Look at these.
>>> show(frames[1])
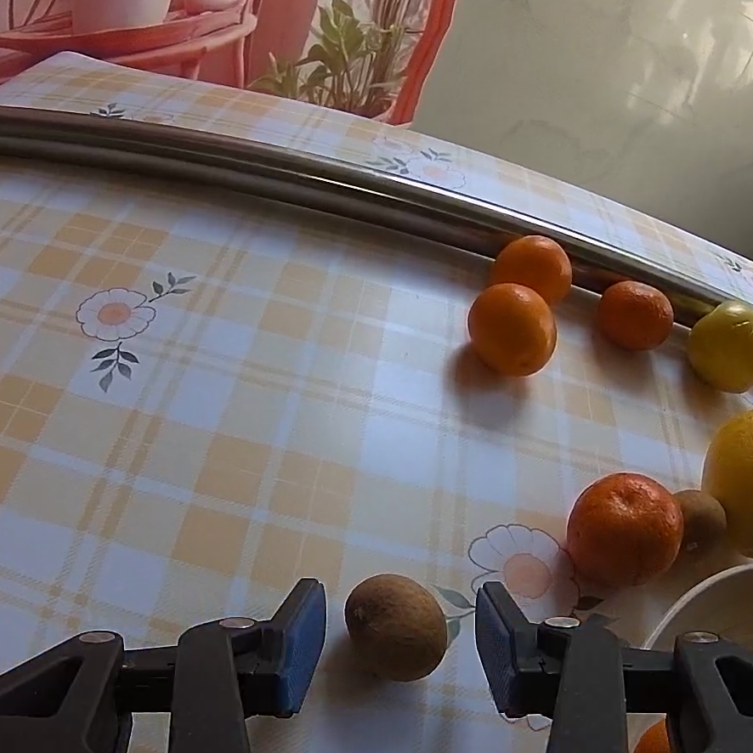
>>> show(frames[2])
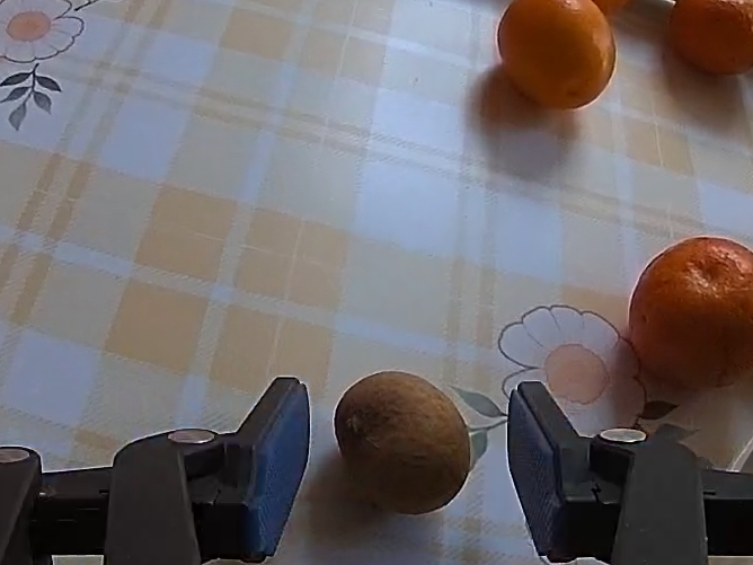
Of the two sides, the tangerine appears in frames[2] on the right.
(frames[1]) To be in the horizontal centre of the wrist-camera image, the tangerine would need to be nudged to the left.
